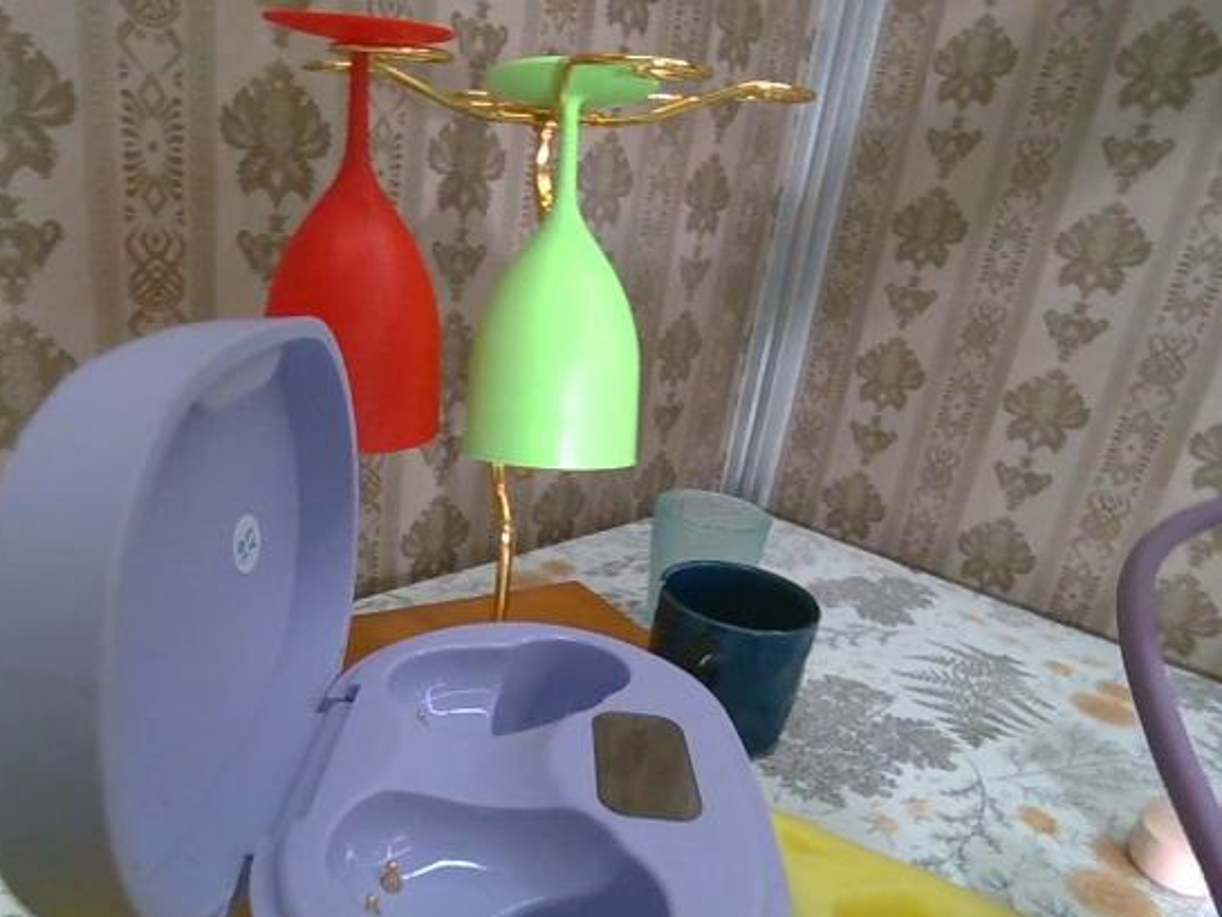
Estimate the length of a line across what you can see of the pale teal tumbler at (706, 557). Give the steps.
True size ≈ 7.1 cm
Edges: (650, 553), (759, 561)
Apparent size = √((759 − 650)² + (561 − 553)²) = 109 px
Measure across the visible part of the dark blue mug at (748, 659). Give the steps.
True size ≈ 8.2 cm
Edges: (653, 630), (801, 676)
Apparent size = √((801 − 653)² + (676 − 630)²) = 155 px
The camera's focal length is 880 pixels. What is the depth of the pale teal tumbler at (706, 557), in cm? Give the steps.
Distance = focal length × true size ÷ apparent size = 880 × 7.1 ÷ 109 = 57.3 cm
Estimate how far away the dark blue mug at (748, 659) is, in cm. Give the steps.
Distance = focal length × true size ÷ apparent size = 880 × 8.2 ÷ 155 = 46.6 cm
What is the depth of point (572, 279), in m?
0.380
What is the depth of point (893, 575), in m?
0.781
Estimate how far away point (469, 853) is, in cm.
6.9
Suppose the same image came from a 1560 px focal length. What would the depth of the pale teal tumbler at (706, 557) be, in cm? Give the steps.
Distance = focal length × true size ÷ apparent size = 1560 × 7.1 ÷ 109 = 101.6 cm
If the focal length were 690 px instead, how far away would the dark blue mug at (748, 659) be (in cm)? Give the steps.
Distance = focal length × true size ÷ apparent size = 690 × 8.2 ÷ 155 = 36.5 cm
